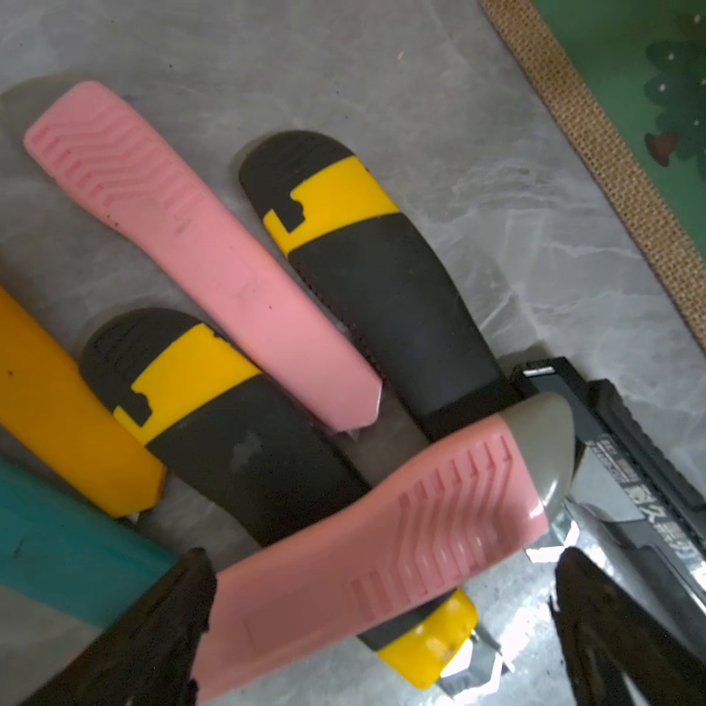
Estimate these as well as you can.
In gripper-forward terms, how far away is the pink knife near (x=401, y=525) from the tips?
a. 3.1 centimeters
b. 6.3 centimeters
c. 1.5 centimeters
c
